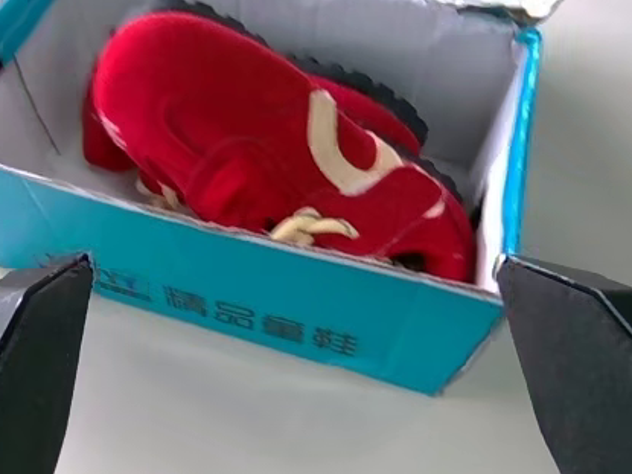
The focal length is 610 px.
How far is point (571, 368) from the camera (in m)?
0.08
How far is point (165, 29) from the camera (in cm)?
22.0
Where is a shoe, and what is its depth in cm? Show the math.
Pixel: (227, 130)
Endpoints: (97, 60), (474, 257)
Apparent size = sqrt((474 - 97)^2 + (257 - 60)^2) = 425 px
True size: about 15.8 cm
Distance = focal length * true size / apparent size = 610 * 15.8 / 425 = 22.7 cm
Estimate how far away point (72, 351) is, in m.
0.09
